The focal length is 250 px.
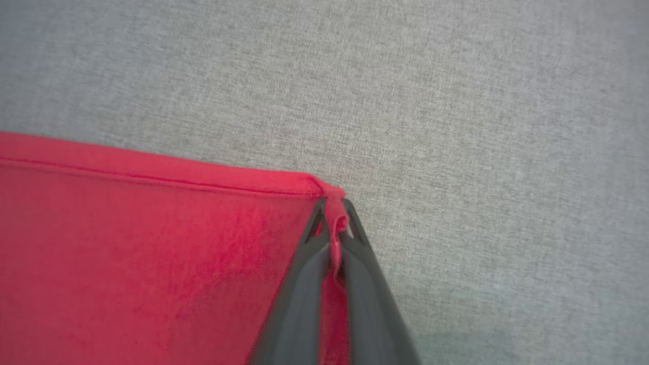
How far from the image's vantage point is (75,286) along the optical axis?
9.7 cm

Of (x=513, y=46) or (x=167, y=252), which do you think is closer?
(x=167, y=252)

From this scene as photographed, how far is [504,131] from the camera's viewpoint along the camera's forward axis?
0.12m

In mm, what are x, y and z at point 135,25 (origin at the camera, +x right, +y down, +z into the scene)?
(-91, -76, 117)

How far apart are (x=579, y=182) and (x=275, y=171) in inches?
5.74

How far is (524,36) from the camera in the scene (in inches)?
4.97

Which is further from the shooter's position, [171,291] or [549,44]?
[549,44]

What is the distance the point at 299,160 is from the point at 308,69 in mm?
44

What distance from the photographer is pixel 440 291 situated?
0.11m

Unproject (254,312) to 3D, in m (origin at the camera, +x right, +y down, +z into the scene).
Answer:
(-0.027, 0.052, 0.097)

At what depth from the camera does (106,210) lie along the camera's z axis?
10.0cm

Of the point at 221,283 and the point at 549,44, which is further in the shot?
the point at 549,44

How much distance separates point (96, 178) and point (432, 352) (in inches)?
6.25

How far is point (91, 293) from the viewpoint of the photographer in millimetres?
97

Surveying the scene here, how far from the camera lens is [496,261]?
108 mm

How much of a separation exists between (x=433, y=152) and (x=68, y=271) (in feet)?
0.54

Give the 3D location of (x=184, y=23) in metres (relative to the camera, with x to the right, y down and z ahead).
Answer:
(-0.067, -0.077, 0.118)

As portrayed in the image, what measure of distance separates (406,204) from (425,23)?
0.306 feet

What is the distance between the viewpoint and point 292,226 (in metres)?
0.10

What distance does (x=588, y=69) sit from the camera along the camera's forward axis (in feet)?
0.41

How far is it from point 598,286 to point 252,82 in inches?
7.44
